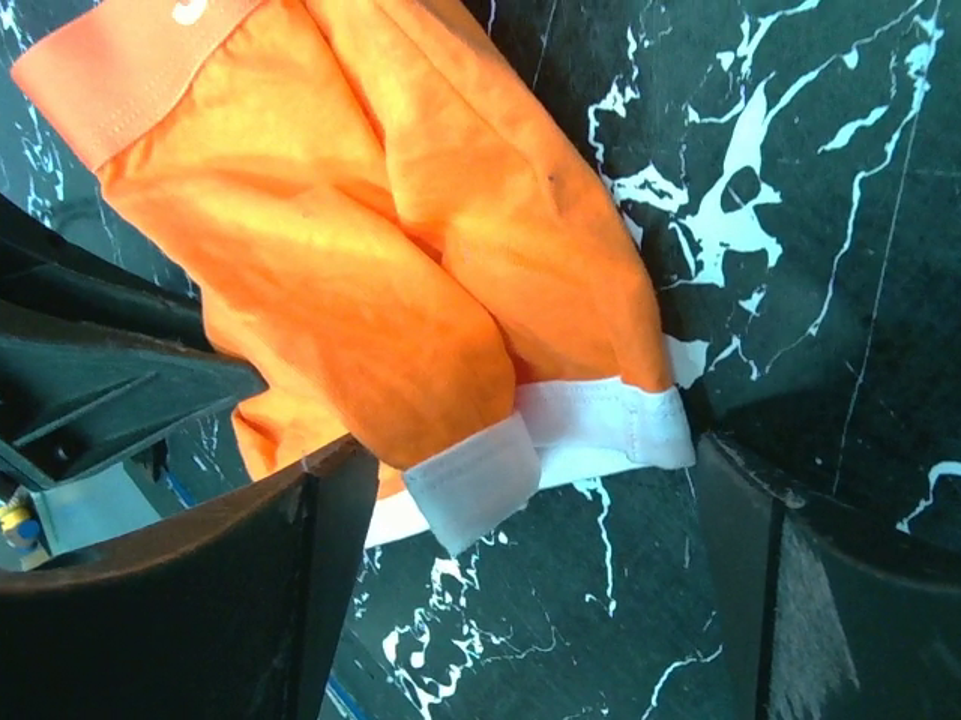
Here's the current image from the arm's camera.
As seen in the picture, which way should the gripper move horizontally to make room between itself and the bright orange cloth garment at column 316, row 138?
1: left
2: right
2

Considering only straight-line distance, is the orange waistband at column 104, row 75 more than 90 mm from the gripper's fingertips?
1: Yes
2: No
1

i'm wondering: would 200 mm forward take the fingertips past the bright orange cloth garment at column 316, row 138?
1: Yes
2: No
1

